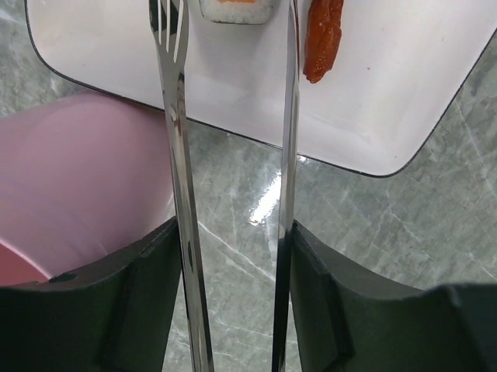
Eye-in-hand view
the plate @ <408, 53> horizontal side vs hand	right
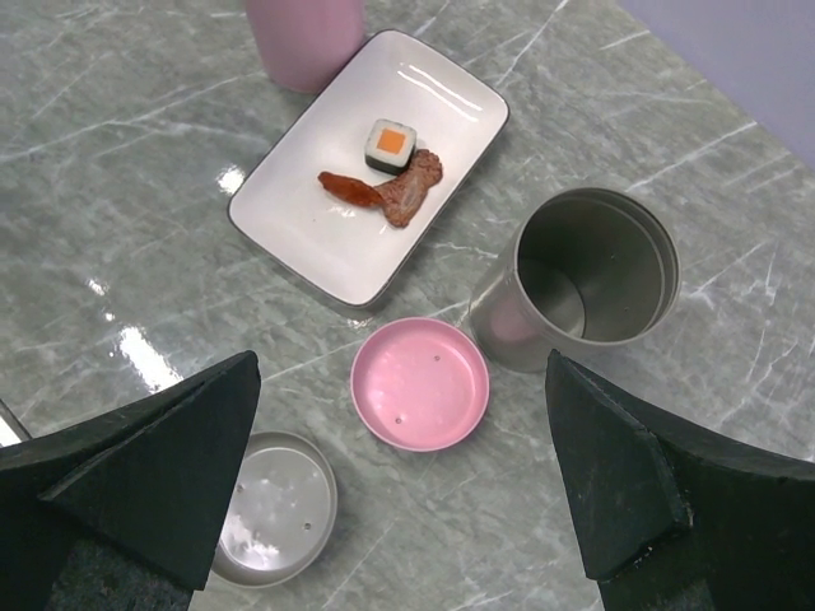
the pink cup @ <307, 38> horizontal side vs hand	left
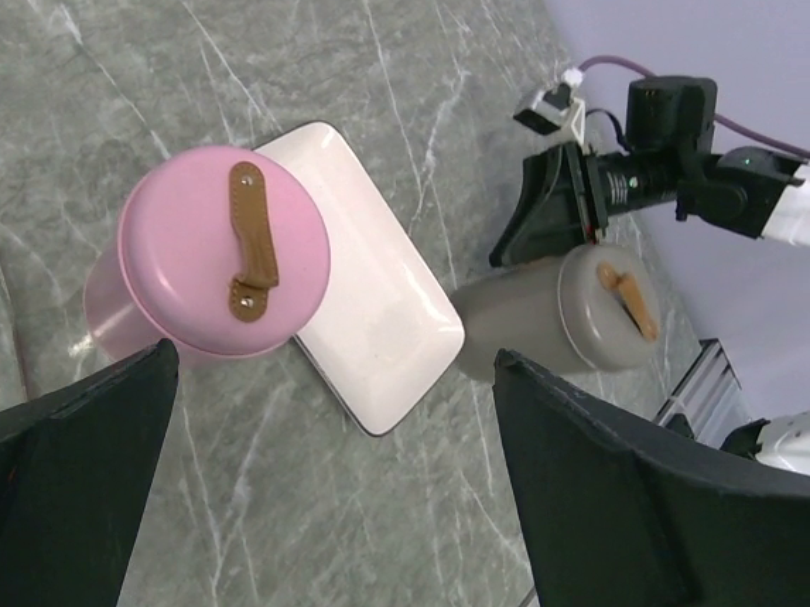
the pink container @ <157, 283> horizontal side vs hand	left
